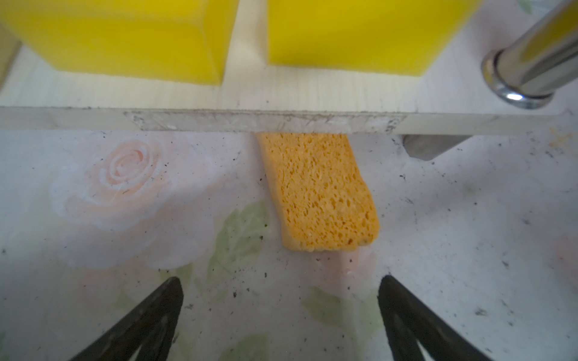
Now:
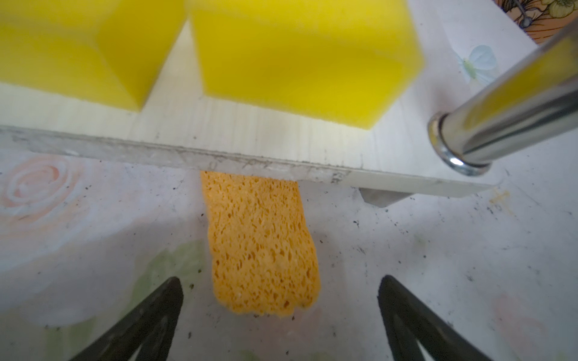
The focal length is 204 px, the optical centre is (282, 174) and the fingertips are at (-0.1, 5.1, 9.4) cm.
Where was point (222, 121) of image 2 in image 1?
[287, 85]
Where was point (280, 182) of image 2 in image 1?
[332, 140]
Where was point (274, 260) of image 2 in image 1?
[334, 207]
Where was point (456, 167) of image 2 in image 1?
[514, 102]
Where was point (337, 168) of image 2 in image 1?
[393, 114]
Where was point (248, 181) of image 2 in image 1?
[302, 143]
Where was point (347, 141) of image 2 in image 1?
[401, 89]
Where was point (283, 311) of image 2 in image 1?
[348, 247]
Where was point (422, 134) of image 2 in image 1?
[475, 74]
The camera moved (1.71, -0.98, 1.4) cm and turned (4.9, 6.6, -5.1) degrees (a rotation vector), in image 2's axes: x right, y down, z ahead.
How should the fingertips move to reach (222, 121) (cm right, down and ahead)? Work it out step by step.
Same point in image 1: (287, 85)
Lens distortion: small
With the camera's turn undone = (287, 85) rotated by (-4.9, -6.6, 5.1) degrees = (271, 105)
Parallax in x = 271 - 222 = 49 px
Pixels from centre = 271 - 282 = -11 px
Depth = (focal length · move right - pixels from centre · move ahead) / parallax = (204 · 1.71 - (-11) · 1.4) / 49 = (348.84 - (-15.4)) / 49 = 364.24 / 49 = 7.4 cm
Right of the camera = (x - centre x) · depth / focal length = (222 - 282) · 7.4 / 204 = -2.2 cm
Down from the camera = (y - centre y) · depth / focal length = (121 - 174) · 7.4 / 204 = -1.9 cm
Offset = (right, down, depth) - fingertips = (-2.2, -1.9, 7.4) - (-0.1, 5.1, 9.4) = (-2.1, -7.0, -2.0) cm
Between the fingers? no
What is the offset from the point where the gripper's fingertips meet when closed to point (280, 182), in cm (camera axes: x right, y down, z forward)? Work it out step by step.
Same point in image 1: (332, 140)
Lens distortion: small
With the camera's turn undone = (332, 140) rotated by (-4.9, -6.6, 5.1) degrees = (309, 162)
Parallax in x = 309 - 280 = 29 px
Pixels from centre = 309 - 282 = 27 px
Depth = (focal length · move right - pixels from centre · move ahead) / parallax = (204 · 1.71 - 27 · 1.4) / 29 = (348.84 - 37.8) / 29 = 311.04 / 29 = 10.7 cm
Right of the camera = (x - centre x) · depth / focal length = (280 - 282) · 10.7 / 204 = -0.1 cm
Down from the camera = (y - centre y) · depth / focal length = (182 - 174) · 10.7 / 204 = 0.4 cm
Offset = (right, down, depth) - fingertips = (-0.1, 0.4, 10.7) - (-0.1, 5.1, 9.4) = (0.0, -4.7, 1.3) cm
Between the fingers? no
